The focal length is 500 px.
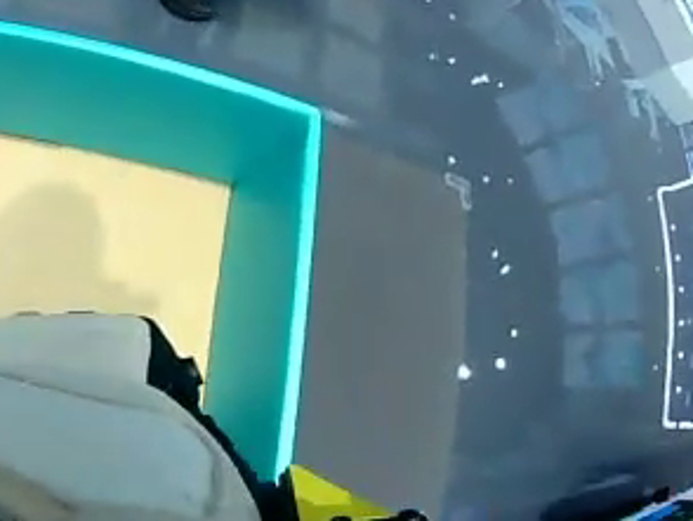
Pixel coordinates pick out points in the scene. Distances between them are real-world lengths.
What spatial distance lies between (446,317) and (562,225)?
0.40 metres

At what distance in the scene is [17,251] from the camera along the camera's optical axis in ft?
0.99

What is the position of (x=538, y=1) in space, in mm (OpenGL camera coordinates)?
(443, 559, -934)

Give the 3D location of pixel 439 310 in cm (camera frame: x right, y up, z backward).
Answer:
(10.0, -5.1, -52.4)

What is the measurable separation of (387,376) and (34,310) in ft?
1.05

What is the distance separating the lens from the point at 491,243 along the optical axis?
2.277 ft

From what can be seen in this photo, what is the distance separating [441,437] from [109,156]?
417 millimetres

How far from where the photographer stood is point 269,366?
0.915ft

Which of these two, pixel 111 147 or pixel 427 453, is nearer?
pixel 111 147

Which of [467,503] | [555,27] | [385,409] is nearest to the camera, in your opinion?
[385,409]

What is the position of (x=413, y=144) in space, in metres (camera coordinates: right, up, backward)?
(0.082, 0.136, -0.581)

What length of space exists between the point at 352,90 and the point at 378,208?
142 mm

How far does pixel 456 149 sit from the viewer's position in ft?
2.06

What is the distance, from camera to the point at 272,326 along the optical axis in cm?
28.7

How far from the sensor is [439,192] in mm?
556

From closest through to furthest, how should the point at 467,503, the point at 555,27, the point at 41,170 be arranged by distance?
the point at 41,170 < the point at 467,503 < the point at 555,27

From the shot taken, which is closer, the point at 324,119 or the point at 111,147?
the point at 111,147

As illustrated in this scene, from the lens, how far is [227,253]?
380 mm

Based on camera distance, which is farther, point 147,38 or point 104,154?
point 147,38

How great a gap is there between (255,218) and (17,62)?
0.620ft

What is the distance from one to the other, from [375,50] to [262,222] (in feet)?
1.14

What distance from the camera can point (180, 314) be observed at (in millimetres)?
363

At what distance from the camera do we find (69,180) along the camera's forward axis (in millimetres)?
330
